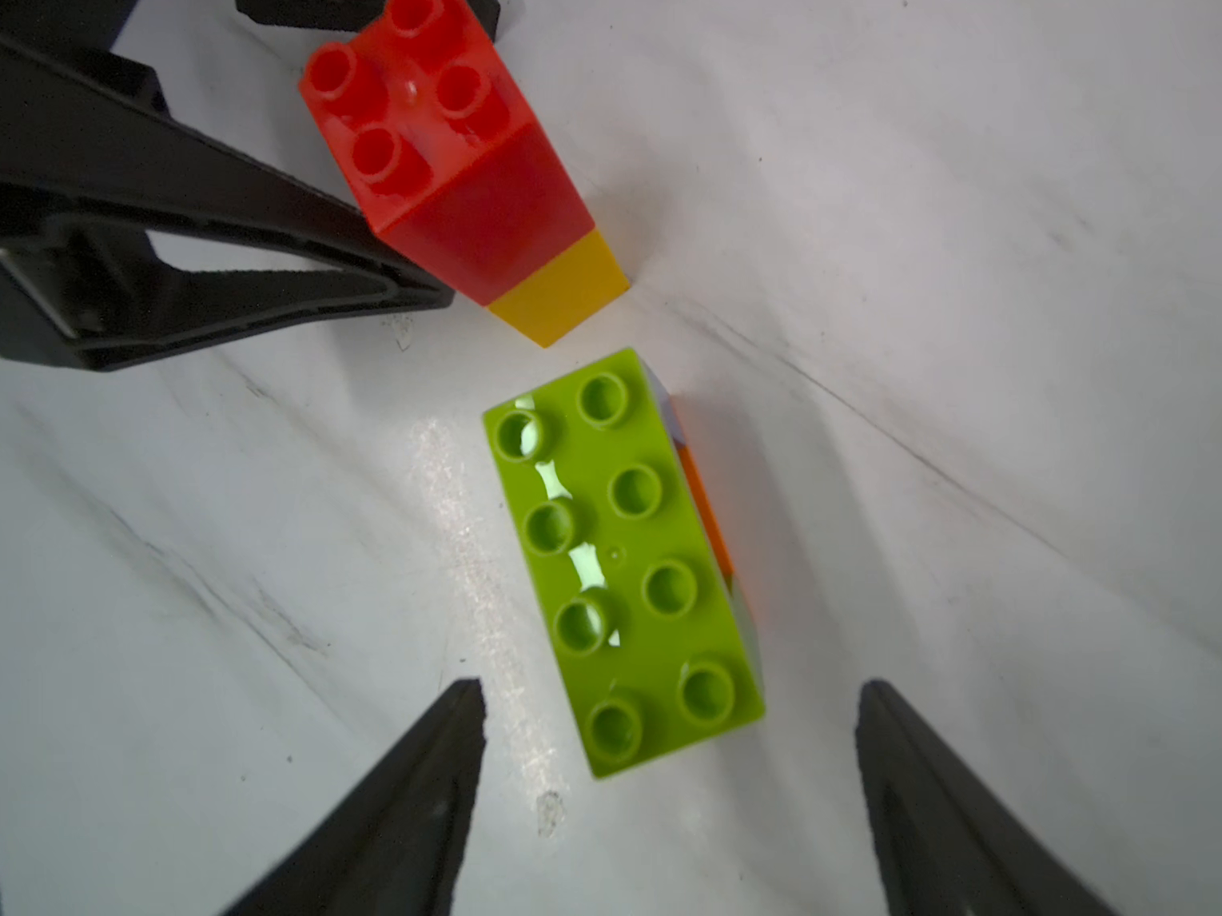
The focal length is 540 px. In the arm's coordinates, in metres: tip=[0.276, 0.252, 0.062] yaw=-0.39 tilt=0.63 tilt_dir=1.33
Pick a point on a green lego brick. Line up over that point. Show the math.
Green lego brick: at (640, 604)
Going straight down, the gripper lands at: (671, 722)
Offset right in the picture ~ -0.004 m
Offset up in the picture ~ 0.020 m
Picture right, in the arm's axes = (cos(yaw), sin(yaw)) = (cos(-0.39), sin(-0.39)) = (0.925, -0.380)
Picture up, in the arm's axes = (-sin(yaw), cos(yaw)) = (0.380, 0.925)
Move = offset right * picture right + offset up * picture up = -0.004 * (0.925, -0.380) + 0.020 * (0.380, 0.925) = (0.004, 0.020) m
New position = tip + move = (0.276, 0.252) + (0.004, 0.020) = (0.280, 0.272) m
Length of the move = sqrt(0.004**2 + 0.020**2) = 0.02040 m
Lined up before the move (within 0.02 m)? 0.02040 >= 0.02, so no
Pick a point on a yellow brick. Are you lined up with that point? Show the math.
Yellow brick: at (582, 278)
Going straight down, the gripper lands at: (671, 722)
Offset right in the picture ~ -0.026 m
Offset up in the picture ~ 0.090 m
Picture right, in the arm's axes = (cos(yaw), sin(yaw)) = (cos(-0.39), sin(-0.39)) = (0.925, -0.380)
Picture up, in the arm's axes = (-sin(yaw), cos(yaw)) = (0.380, 0.925)
Move = offset right * picture right + offset up * picture up = -0.026 * (0.925, -0.380) + 0.090 * (0.380, 0.925) = (0.010, 0.093) m
New position = tip + move = (0.276, 0.252) + (0.010, 0.093) = (0.286, 0.345) m
Length of the move = sqrt(0.010**2 + 0.093**2) = 0.094 m
Lined up (within 0.02 m)? 0.094 >= 0.02, so no
